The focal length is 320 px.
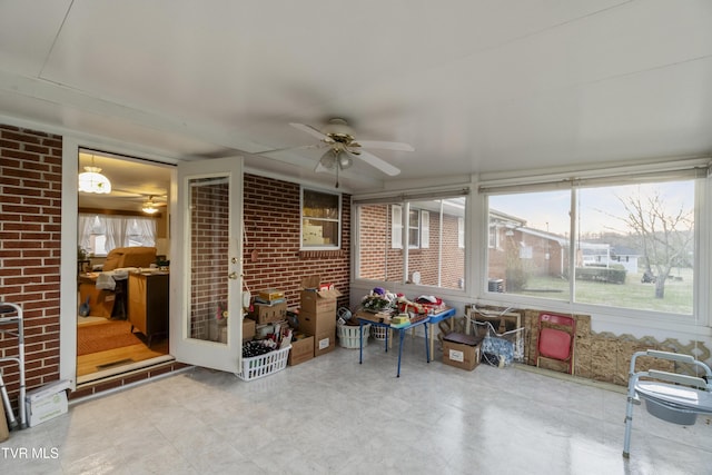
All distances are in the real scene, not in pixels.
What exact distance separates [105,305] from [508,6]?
250 inches

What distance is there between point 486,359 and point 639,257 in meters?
1.95

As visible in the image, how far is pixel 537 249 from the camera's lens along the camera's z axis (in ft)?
13.1

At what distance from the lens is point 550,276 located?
12.7ft

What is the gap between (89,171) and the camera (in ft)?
13.4

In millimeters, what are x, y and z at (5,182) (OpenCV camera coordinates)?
(-2574, -400, 2367)

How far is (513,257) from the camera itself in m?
4.15

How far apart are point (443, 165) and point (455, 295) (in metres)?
1.78

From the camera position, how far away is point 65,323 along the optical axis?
2631 millimetres

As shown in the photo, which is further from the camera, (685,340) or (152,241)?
(152,241)

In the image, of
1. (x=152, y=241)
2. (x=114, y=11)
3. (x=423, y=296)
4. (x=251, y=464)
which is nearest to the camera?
(x=114, y=11)

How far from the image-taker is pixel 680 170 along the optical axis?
124 inches

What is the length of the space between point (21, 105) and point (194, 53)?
1.44m

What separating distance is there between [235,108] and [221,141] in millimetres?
637

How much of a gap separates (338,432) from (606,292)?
3.21 metres

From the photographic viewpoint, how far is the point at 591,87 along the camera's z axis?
76.4 inches

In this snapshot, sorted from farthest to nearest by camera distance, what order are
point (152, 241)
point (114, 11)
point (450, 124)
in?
point (152, 241)
point (450, 124)
point (114, 11)

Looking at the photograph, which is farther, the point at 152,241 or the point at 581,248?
the point at 152,241

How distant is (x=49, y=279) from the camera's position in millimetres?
2559

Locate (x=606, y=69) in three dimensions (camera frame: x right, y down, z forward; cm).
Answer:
(136, -91, 175)

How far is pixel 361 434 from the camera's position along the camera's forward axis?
2.38 m

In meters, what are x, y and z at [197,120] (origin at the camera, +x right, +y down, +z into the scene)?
(-1.32, -0.97, 2.68)

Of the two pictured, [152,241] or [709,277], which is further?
[152,241]
